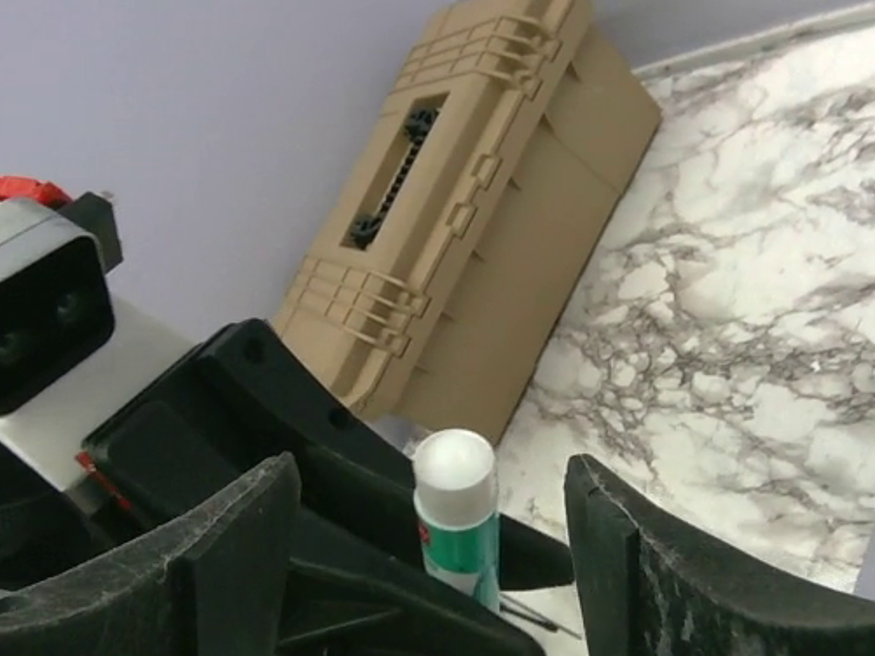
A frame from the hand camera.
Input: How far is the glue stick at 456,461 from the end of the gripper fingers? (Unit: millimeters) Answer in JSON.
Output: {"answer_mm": 6}
